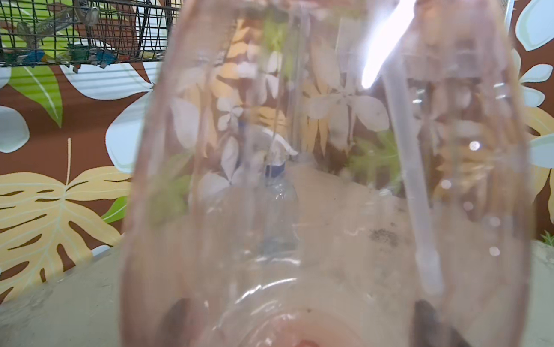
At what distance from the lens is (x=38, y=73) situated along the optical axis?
1.257ft

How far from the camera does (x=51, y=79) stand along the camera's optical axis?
15.52 inches

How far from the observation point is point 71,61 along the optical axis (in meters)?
0.281

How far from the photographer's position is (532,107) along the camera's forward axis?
46.9 centimetres

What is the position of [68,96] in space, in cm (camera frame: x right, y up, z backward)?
(-28.0, 9.9, -41.4)

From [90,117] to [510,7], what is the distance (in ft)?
2.282

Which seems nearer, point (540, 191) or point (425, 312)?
point (425, 312)

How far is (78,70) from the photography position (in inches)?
16.21

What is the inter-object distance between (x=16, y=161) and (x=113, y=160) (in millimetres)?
113

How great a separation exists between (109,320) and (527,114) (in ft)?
2.336

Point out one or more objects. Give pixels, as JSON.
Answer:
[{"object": "thin tube", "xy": [412, 167]}]

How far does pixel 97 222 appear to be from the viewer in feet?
1.615

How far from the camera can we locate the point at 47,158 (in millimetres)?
417

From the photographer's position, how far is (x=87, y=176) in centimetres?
46.1

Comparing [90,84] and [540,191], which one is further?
[540,191]

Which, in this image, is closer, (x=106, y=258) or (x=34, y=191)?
(x=34, y=191)

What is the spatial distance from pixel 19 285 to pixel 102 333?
0.172 m

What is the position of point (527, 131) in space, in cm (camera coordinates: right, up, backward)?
(46.6, 7.3, -48.6)
